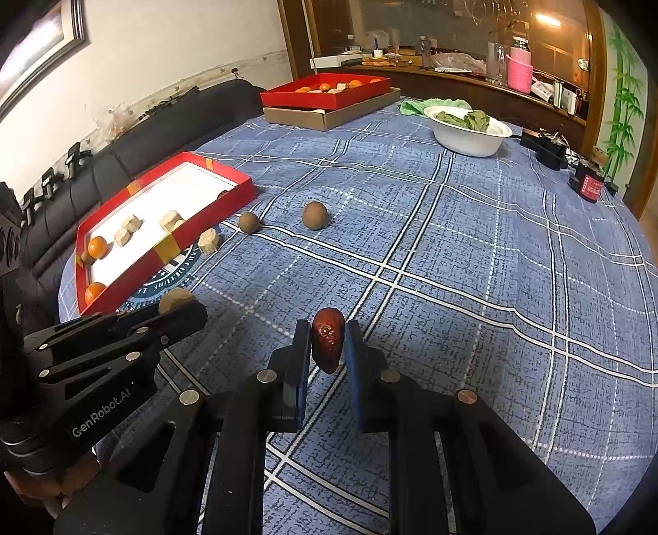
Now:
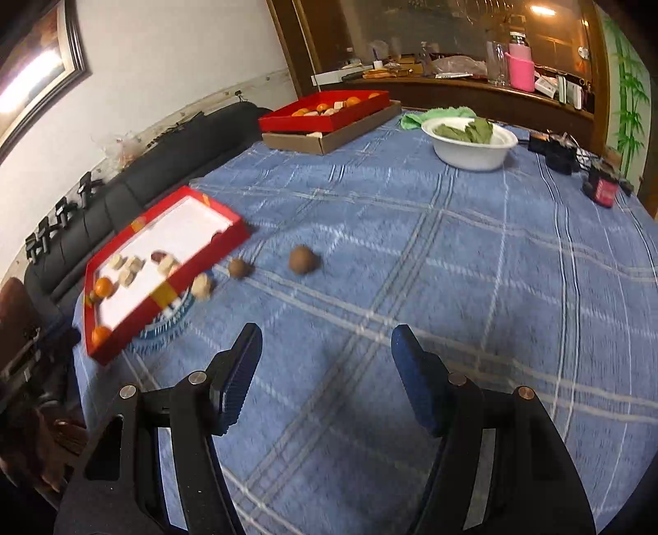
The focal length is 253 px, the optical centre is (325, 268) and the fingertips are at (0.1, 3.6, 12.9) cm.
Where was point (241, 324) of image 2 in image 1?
[254, 275]
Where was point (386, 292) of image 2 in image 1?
[396, 247]
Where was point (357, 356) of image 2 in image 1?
[375, 300]
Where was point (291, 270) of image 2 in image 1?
[303, 225]
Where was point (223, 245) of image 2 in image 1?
[229, 203]
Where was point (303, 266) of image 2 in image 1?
[317, 222]
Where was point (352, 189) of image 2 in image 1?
[356, 160]
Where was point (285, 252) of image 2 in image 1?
[296, 209]
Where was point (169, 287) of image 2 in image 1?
[173, 241]
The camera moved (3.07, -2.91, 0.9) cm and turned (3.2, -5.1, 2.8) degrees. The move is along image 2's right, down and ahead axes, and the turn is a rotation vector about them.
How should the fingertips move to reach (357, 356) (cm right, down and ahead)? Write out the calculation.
Same point in image 1: (375, 300)
Lens distortion: small
With the camera's turn undone = (375, 300) rotated by (-3.2, 5.1, -2.8) degrees = (401, 312)
Shift in x = 401 - 357 = 44 px
Pixels from centre = 401 - 325 = 76 px
Depth = (focal length × move right - pixels from centre × move ahead) / shift = (253 × 3.07 - 76 × 0.9) / 44 = (776.71 - 68.4) / 44 = 708.31 / 44 = 16.1 cm
Right of the camera ≈ 2.2 cm
Down from the camera ≈ 5.9 cm
Offset = (right, down, depth) - fingertips = (2.2, 5.9, 16.1) - (0.1, 3.6, 12.9) = (2.1, 2.3, 3.2) cm
Between the fingers? no
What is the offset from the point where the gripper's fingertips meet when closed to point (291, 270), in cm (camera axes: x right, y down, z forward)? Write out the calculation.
Same point in image 1: (303, 225)
Lens distortion: small
With the camera's turn undone = (303, 225) rotated by (-3.2, 5.1, -2.8) degrees = (324, 240)
Shift in x = 324 - 291 = 33 px
Pixels from centre = 324 - 325 = -1 px
Depth = (focal length × move right - pixels from centre × move ahead) / shift = (253 × 3.07 - (-1) × 0.9) / 33 = (776.71 - (-0.9)) / 33 = 777.61 / 33 = 23.6 cm
Right of the camera = (x - centre x) × depth / focal length = (291 - 325) × 23.6 / 253 = -3.2 cm
Down from the camera = (y - centre y) × depth / focal length = (270 - 268) × 23.6 / 253 = 0.2 cm
Offset = (right, down, depth) - fingertips = (-3.2, 0.2, 23.6) - (0.1, 3.6, 12.9) = (-3.3, -3.4, 10.7) cm
Between the fingers? no
